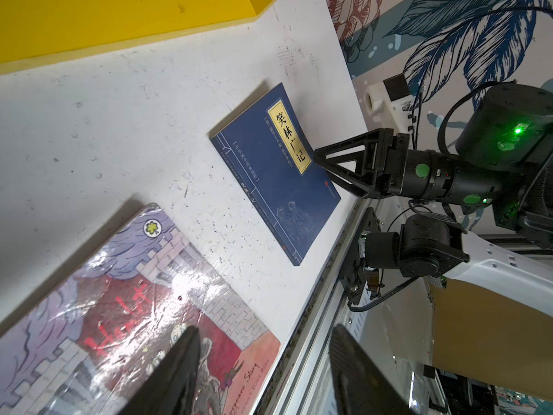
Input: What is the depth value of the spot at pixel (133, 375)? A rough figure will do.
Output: It's about 16 centimetres away.
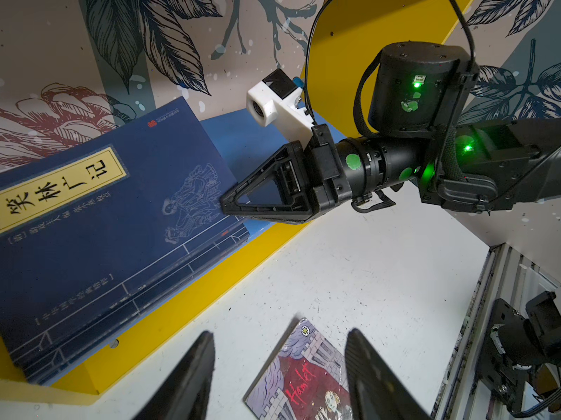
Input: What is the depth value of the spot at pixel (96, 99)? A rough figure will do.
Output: It's about 44 centimetres away.
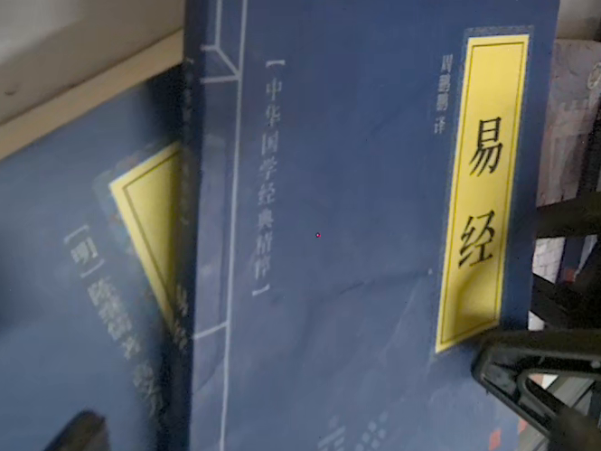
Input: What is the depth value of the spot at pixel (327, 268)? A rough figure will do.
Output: It's about 15 centimetres away.
